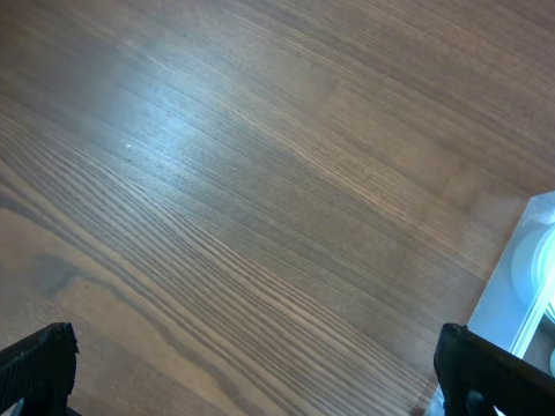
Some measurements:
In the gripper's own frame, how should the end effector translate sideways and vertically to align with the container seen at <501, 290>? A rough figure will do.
It's 0.25 meters right and 0.17 meters down in the gripper's frame.

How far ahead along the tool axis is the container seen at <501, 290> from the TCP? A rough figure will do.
Something like 0.23 meters.

